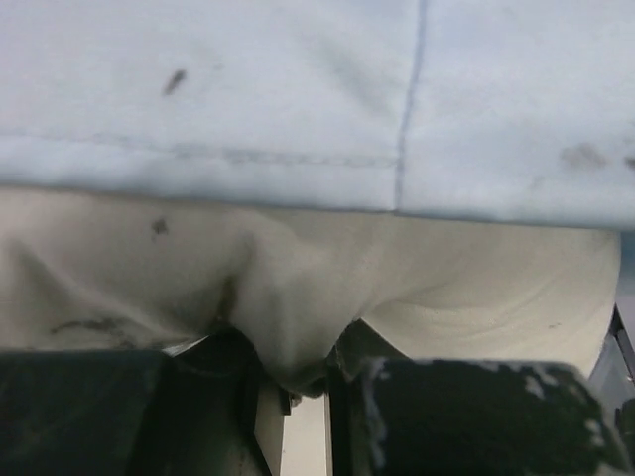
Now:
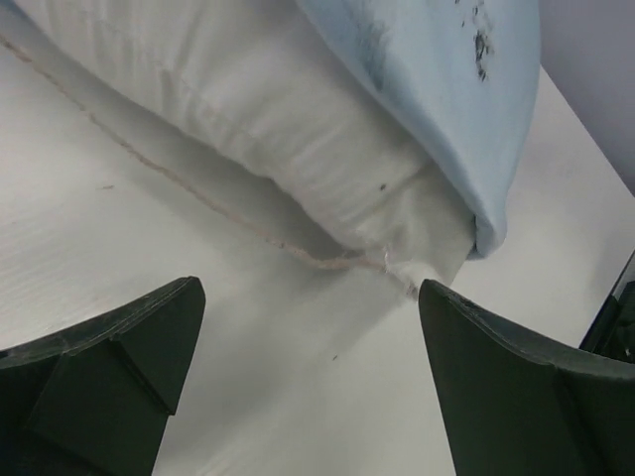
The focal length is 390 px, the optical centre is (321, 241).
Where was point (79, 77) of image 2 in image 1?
hidden
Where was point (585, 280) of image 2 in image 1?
hidden
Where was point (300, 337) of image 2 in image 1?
hidden
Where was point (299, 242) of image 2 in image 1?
hidden
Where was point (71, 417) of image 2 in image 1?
on the gripper
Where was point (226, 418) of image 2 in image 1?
out of view
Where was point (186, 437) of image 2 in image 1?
out of view
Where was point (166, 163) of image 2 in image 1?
hidden
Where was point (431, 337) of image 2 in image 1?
on the gripper
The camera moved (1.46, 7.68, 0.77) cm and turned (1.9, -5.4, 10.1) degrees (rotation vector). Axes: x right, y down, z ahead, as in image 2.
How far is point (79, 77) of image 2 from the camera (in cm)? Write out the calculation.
Same point in image 1: hidden, so can't triangulate
Depth ~ 23.1 cm
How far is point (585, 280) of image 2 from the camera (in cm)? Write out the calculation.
Same point in image 1: hidden, so can't triangulate
Depth ~ 40.7 cm
